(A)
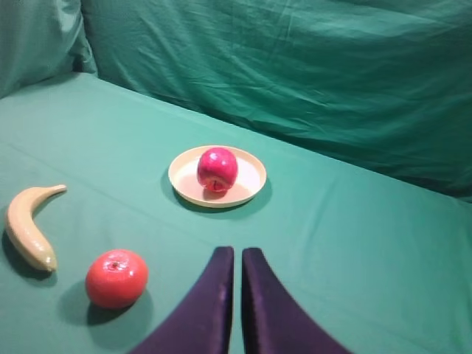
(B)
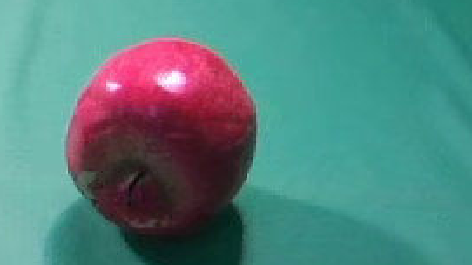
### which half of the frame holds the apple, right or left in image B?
left

